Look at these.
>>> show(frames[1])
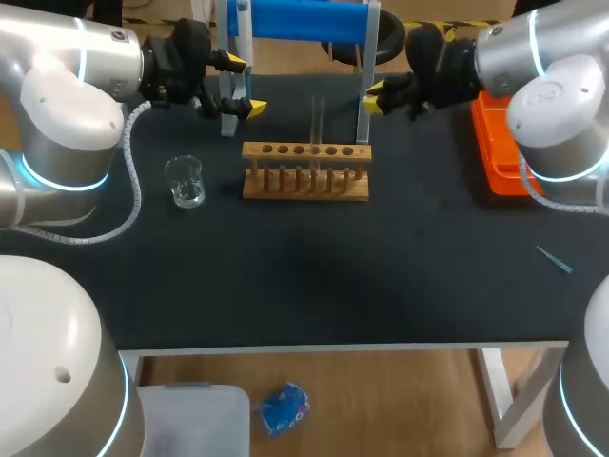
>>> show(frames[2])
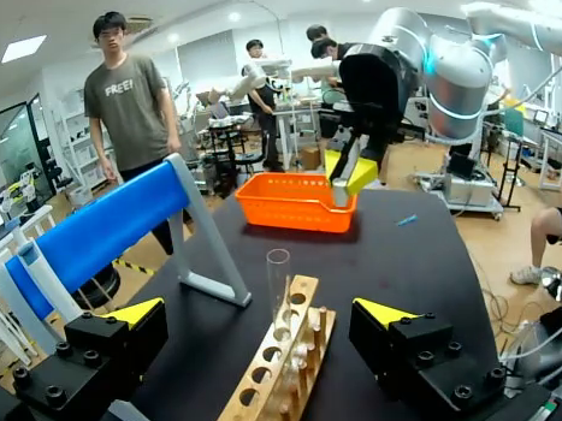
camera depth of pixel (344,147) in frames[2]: 26.8 cm
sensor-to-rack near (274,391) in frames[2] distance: 22.2 cm
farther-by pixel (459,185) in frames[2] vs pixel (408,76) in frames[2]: 148.2 cm
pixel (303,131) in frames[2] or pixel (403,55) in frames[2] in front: pixel (403,55) in frames[2]
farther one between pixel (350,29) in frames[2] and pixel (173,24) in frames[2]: pixel (350,29) in frames[2]
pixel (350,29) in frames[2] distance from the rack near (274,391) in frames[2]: 547.3 cm
